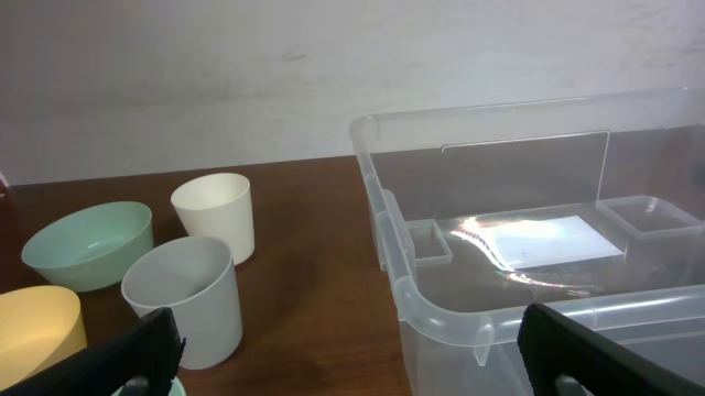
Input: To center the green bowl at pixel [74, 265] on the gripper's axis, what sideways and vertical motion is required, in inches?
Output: 10.2 in left and 5.0 in down
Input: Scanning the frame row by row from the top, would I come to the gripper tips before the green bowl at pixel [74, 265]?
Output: No
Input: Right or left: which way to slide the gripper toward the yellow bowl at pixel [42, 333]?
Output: Left
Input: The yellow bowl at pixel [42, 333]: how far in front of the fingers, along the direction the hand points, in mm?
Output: Roughly 152 mm
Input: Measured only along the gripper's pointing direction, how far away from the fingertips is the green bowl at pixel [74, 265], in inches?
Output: Roughly 7.7 in
